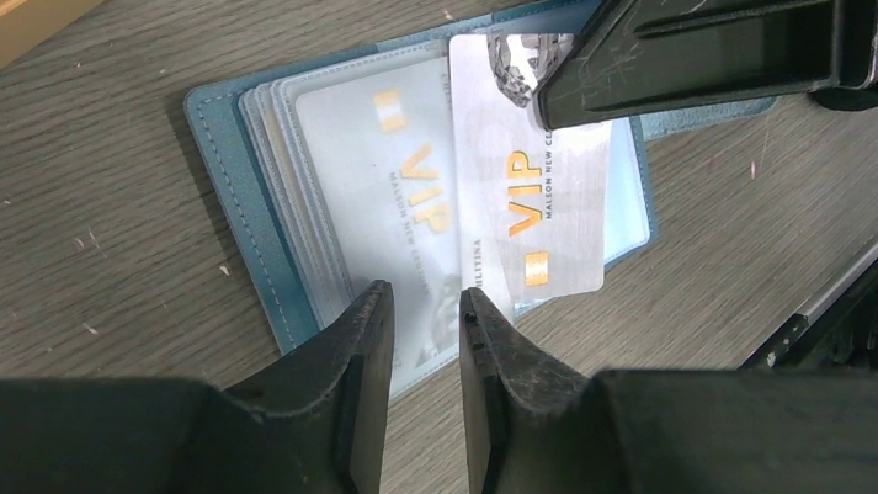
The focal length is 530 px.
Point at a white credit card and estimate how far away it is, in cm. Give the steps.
Position in the image: (531, 173)
Endpoints: (526, 34), (541, 300)
Apparent size = √((541 − 526)² + (300 − 34)²) = 266 px
Real size ≈ 8.7 cm
Distance = focal length × real size ÷ apparent size = 530 × 8.7 ÷ 266 = 17.3 cm
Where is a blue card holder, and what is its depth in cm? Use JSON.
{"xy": [557, 15], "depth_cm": 18.4}
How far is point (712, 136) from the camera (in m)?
0.246
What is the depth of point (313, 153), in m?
0.138
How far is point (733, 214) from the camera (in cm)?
26.2
